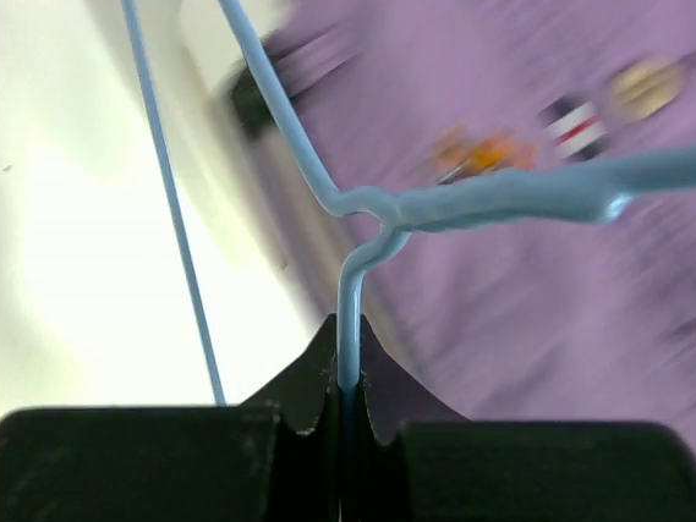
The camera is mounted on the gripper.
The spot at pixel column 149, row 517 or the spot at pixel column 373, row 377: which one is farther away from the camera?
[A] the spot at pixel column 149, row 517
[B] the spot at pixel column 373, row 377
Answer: B
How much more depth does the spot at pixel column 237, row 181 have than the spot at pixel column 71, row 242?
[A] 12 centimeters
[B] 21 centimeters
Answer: A
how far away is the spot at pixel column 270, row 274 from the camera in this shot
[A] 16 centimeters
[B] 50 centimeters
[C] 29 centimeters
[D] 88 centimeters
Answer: B
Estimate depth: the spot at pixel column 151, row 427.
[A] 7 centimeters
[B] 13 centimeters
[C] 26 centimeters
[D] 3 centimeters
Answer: D
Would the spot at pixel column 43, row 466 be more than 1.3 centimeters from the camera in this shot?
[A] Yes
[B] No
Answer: A
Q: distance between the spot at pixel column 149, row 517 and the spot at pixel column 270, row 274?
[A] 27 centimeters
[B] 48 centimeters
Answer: B
